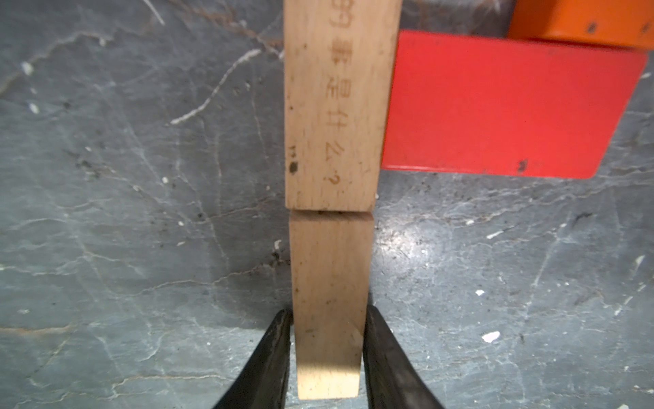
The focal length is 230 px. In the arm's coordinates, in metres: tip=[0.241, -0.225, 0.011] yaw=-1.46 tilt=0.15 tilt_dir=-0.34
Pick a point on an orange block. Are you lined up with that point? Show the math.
Orange block: at (596, 21)
Where the gripper would land: (326, 324)
Error right in the picture ≈ 0.058 m
Error up in the picture ≈ 0.095 m
Picture right, in the arm's axes = (cos(yaw), sin(yaw)) = (cos(-1.46), sin(-1.46)) = (0.111, -0.994)
Picture up, in the arm's axes = (-sin(yaw), cos(yaw)) = (0.994, 0.111)
Move = error right · picture right + error up · picture up = 0.058 · (0.111, -0.994) + 0.095 · (0.994, 0.111) = (0.101, -0.047) m
Target = tip + move = (0.241, -0.225) + (0.101, -0.047) = (0.342, -0.272) m
Length of the move = √(0.101² + (-0.047)²) = 0.111 m
Lined up (within 0.02 m)? 0.111 ≥ 0.02, so no
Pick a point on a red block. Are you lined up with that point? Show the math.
Red block: at (498, 107)
Where the gripper would land: (326, 324)
Error right in the picture ≈ 0.040 m
Error up in the picture ≈ 0.079 m
Picture right, in the arm's axes = (cos(yaw), sin(yaw)) = (cos(-1.46), sin(-1.46)) = (0.111, -0.994)
Picture up, in the arm's axes = (-sin(yaw), cos(yaw)) = (0.994, 0.111)
Move = error right · picture right + error up · picture up = 0.040 · (0.111, -0.994) + 0.079 · (0.994, 0.111) = (0.083, -0.031) m
Target = tip + move = (0.241, -0.225) + (0.083, -0.031) = (0.324, -0.256) m
Length of the move = √(0.083² + (-0.031)²) = 0.089 m
Lined up (within 0.02 m)? 0.089 ≥ 0.02, so no
